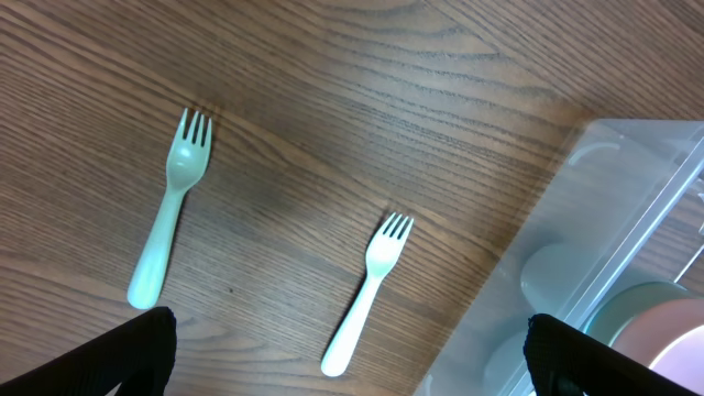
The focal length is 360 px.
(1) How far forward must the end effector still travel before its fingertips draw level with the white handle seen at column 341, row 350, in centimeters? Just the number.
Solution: 14.1
